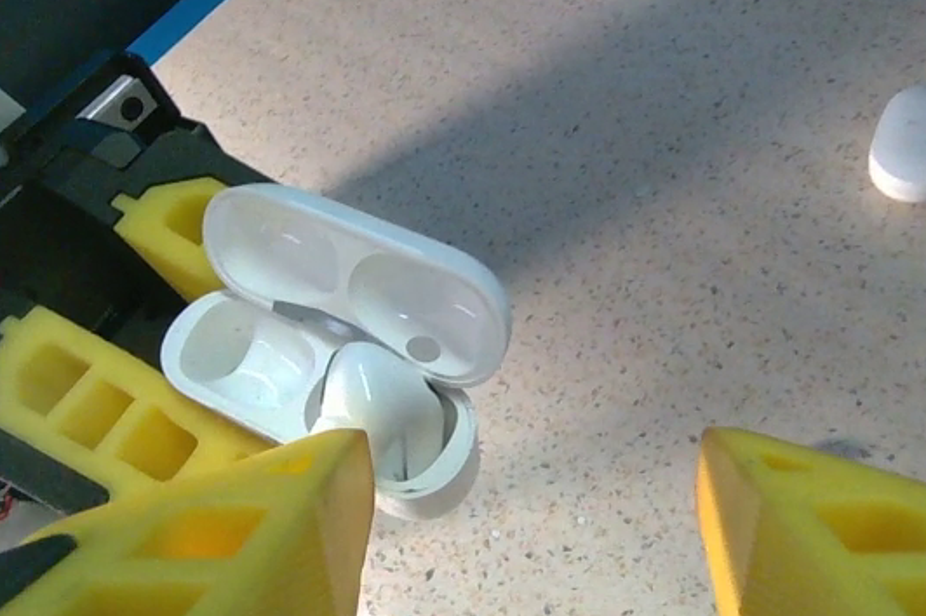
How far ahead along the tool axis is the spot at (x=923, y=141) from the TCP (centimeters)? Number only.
23
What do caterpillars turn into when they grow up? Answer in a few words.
Butterflies or moths
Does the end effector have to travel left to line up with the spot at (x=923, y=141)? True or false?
False.
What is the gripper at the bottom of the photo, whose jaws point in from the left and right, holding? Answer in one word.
Nothing
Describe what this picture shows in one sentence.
An open white earbud case with one earbud visible inside sits by a yellow and black gripper on the left, above a speckled surface, with two more yellow gripper jaws in the foreground and a rounded white object at the right edge.
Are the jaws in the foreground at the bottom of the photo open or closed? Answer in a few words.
They are open.
